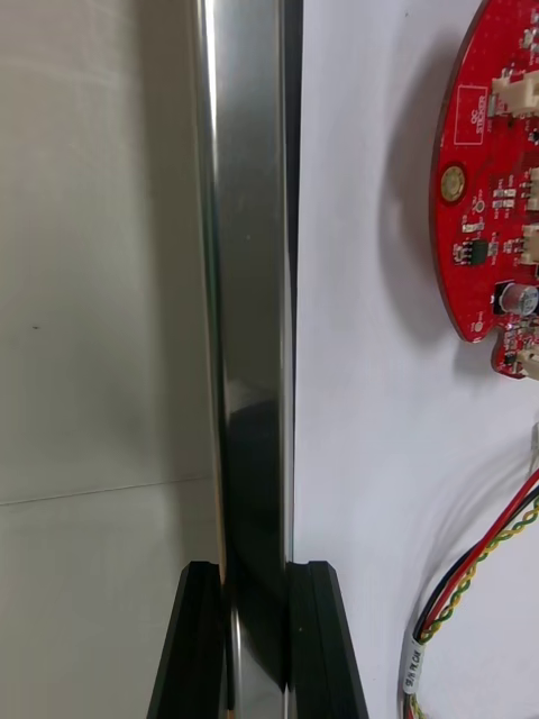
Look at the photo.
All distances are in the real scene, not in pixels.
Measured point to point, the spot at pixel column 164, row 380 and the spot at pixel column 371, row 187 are 70 mm apart.
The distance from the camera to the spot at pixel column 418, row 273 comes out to 119 mm.
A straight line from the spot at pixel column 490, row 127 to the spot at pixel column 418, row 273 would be 37 mm long.
